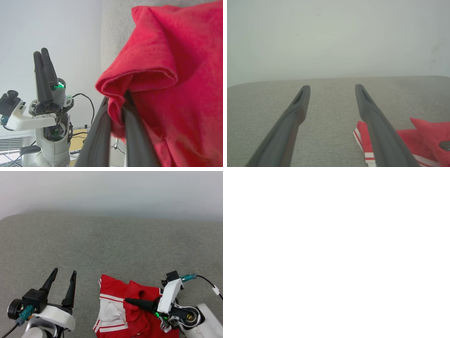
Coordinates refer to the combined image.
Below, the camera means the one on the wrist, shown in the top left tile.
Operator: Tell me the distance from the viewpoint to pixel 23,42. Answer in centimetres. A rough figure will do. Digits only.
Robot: 57
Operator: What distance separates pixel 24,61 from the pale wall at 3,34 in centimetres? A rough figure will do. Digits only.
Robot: 15
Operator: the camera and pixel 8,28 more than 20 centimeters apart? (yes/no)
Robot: yes
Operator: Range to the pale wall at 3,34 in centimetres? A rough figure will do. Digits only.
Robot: 54
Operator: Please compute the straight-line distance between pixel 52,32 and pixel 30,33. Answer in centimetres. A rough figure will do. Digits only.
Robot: 11
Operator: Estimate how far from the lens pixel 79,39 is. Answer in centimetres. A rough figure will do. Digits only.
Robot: 62
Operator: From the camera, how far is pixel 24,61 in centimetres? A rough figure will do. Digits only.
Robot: 59
